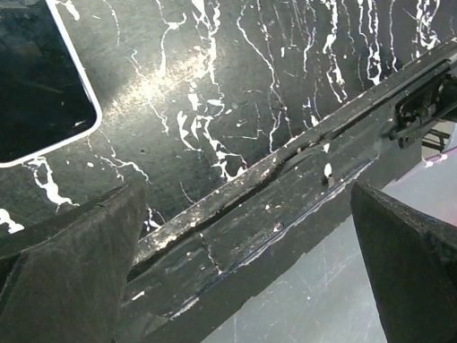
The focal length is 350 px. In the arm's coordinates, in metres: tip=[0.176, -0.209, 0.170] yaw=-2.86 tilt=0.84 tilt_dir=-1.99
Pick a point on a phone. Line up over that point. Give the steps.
Phone: pixel (35, 101)
Where the gripper would land: (133, 127)
Offset right in the picture ≈ -0.063 m
Offset up in the picture ≈ 0.027 m
Picture right, in the arm's axes = (cos(yaw), sin(yaw)) = (cos(-2.86), sin(-2.86)) = (-0.961, -0.278)
Picture up, in the arm's axes = (-sin(yaw), cos(yaw)) = (0.278, -0.961)
Move = offset right × picture right + offset up × picture up = -0.063 × (-0.961, -0.278) + 0.027 × (0.278, -0.961) = (0.068, -0.008) m
New position = tip + move = (0.176, -0.209) + (0.068, -0.008) = (0.244, -0.217) m
Length of the move = √(0.068² + (-0.008)²) = 0.068 m
Lined up already (within 0.02 m)? 0.068 ≥ 0.02, so no
